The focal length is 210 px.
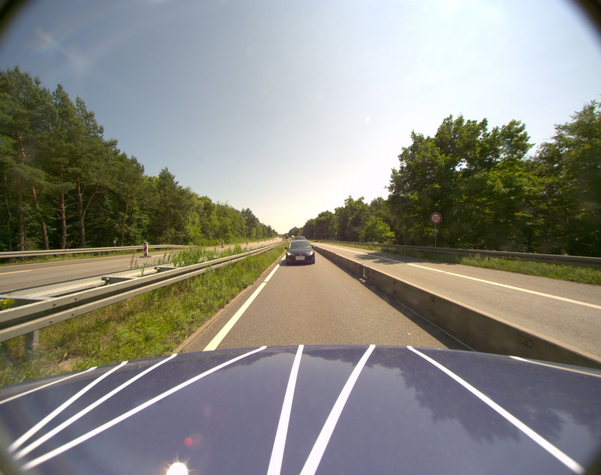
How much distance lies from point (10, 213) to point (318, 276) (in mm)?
28424

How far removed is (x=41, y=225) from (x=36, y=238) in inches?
63.1

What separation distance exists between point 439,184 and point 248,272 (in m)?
16.9

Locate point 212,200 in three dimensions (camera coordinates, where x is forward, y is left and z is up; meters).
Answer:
(64.92, 27.47, 12.05)

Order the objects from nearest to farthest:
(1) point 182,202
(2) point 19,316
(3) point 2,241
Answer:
(2) point 19,316 → (3) point 2,241 → (1) point 182,202

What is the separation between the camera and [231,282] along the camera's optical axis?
6069 millimetres

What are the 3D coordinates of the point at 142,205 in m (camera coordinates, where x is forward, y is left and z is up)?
(29.92, 22.54, 4.82)

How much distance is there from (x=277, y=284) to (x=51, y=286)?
726cm

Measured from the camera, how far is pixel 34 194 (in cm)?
1911

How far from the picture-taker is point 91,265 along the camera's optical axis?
1228 cm

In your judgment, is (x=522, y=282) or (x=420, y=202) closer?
(x=522, y=282)

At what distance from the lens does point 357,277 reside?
8.43 m

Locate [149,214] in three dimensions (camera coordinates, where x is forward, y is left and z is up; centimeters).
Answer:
(3413, 2457, 402)

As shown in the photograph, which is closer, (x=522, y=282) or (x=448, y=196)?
(x=522, y=282)

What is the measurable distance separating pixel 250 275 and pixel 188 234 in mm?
35487

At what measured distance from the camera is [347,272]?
9.97 metres

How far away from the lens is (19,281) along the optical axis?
7751 millimetres

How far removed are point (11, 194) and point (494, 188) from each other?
36.4 m

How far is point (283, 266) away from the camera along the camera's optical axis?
12.8m

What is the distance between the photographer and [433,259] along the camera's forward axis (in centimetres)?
1339

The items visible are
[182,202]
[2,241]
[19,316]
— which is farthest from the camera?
[182,202]

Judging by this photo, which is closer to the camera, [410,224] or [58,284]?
[58,284]

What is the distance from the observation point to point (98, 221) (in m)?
26.8
